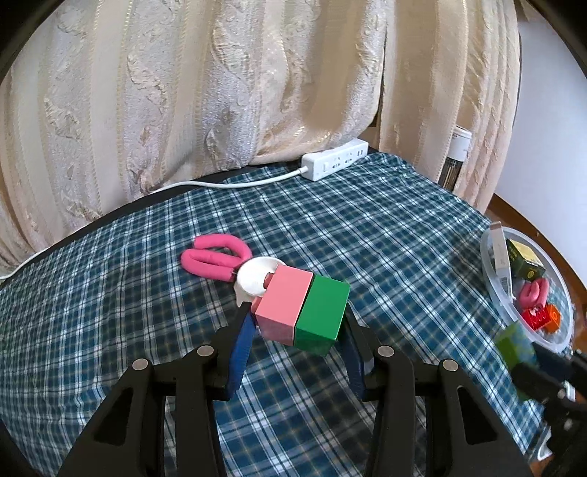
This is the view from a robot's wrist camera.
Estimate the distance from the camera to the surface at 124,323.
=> 0.184 metres
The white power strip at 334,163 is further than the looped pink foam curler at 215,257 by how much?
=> 0.165 metres
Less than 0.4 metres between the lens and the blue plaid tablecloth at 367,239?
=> yes
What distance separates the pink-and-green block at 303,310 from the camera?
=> 0.101 metres
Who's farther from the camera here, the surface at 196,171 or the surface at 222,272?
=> the surface at 196,171
